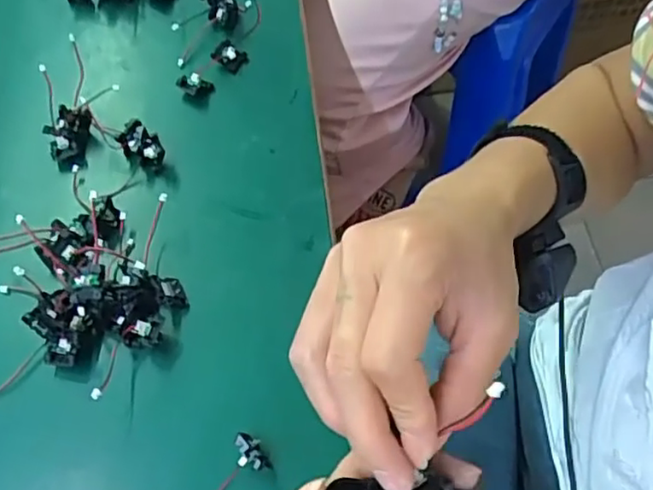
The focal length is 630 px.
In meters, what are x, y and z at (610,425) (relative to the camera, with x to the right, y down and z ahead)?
(0.183, 0.117, 0.405)

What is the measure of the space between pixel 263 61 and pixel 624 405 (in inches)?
14.63

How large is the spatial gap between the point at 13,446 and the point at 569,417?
364 millimetres

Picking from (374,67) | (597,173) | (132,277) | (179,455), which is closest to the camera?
(179,455)

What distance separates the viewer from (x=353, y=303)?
0.232 metres

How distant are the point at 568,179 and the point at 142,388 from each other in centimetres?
27.2

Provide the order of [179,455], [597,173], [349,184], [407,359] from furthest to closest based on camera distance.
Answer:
[349,184]
[597,173]
[179,455]
[407,359]

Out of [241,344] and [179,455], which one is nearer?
[179,455]

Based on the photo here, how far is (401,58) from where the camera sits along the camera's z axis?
27.90 inches

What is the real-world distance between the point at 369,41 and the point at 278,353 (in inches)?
16.61

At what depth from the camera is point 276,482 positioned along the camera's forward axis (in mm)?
342

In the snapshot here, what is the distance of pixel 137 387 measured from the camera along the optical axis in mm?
372

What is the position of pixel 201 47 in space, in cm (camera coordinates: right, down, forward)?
(-10.5, -16.4, 52.6)

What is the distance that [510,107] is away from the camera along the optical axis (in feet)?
3.332

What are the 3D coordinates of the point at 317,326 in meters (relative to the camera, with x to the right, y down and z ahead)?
(-0.004, 0.032, 0.242)

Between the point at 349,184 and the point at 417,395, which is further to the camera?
the point at 349,184

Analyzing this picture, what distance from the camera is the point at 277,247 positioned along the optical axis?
42.8cm

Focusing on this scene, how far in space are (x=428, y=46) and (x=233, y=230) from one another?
0.400 m

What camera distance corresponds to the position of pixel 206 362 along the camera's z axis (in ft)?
1.261

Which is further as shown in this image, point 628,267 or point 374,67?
point 374,67

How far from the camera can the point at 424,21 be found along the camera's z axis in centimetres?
69.9

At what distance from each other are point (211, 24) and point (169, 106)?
0.091 m

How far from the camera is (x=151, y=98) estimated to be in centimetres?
49.5
